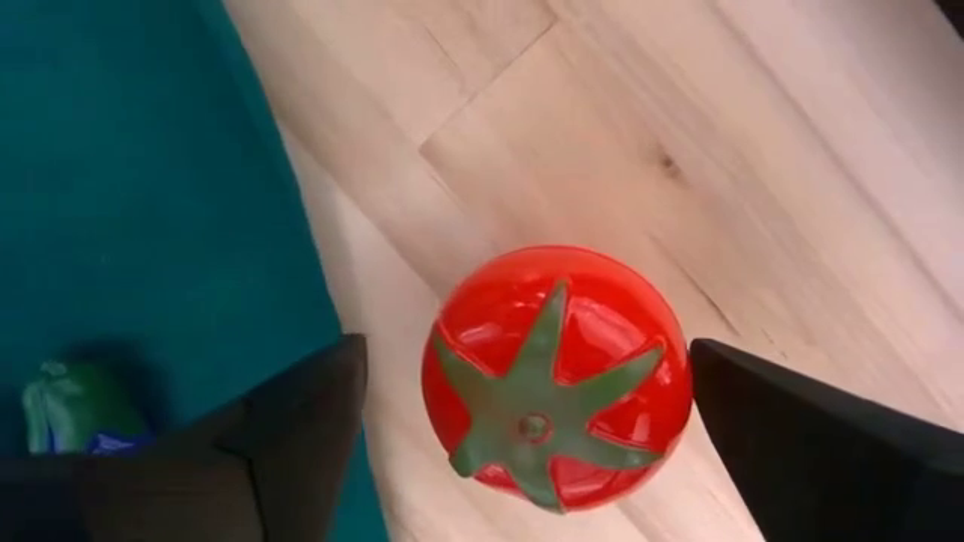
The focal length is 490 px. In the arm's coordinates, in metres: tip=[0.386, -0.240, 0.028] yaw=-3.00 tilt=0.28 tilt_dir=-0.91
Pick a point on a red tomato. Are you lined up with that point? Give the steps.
Red tomato: pixel (558, 389)
Where the gripper would land: (525, 359)
Error right in the picture ≈ 0.007 m
Error up in the picture ≈ 0.001 m
Picture right, in the arm's axes = (cos(yaw), sin(yaw)) = (cos(-3.00), sin(-3.00)) = (-0.990, -0.141)
Picture up, in the arm's axes = (-sin(yaw), cos(yaw)) = (0.141, -0.990)
Move = error right * picture right + error up * picture up = 0.007 * (-0.990, -0.141) + 0.001 * (0.141, -0.990) = (-0.007, -0.002) m
Target = tip + move = (0.386, -0.240) + (-0.007, -0.002) = (0.379, -0.242) m
Length of the move = sqrt((-0.007)^2 + (-0.002)^2) = 0.007 m
Lined up (within 0.02 m)? 0.007 < 0.02, so yes
